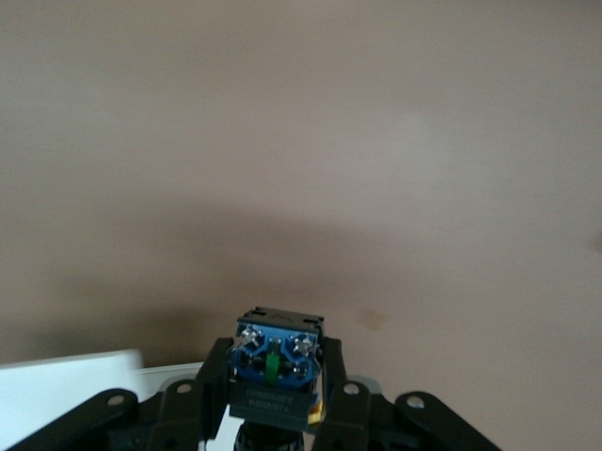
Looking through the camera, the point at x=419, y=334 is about 0.445 m away.
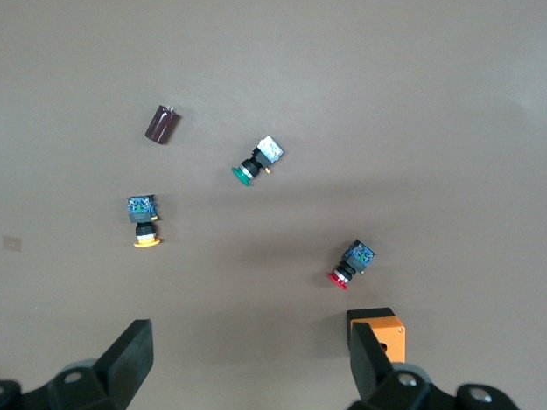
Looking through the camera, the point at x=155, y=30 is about 0.490 m away.
